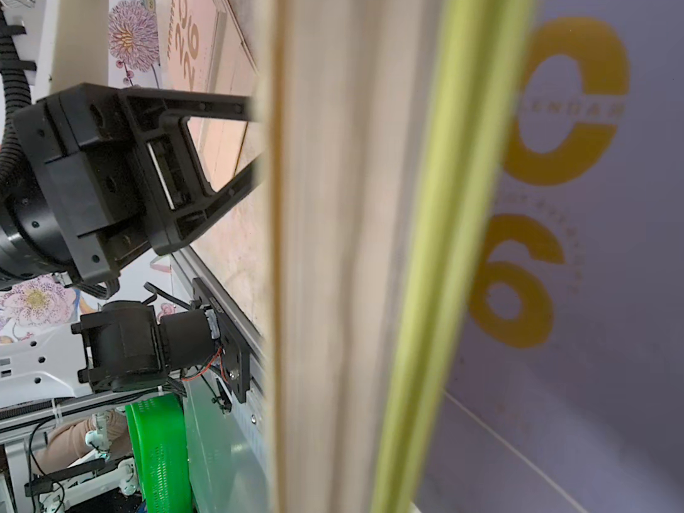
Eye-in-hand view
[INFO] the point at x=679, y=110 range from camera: 10 cm
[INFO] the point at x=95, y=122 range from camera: 15 cm
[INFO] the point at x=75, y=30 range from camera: 17 cm
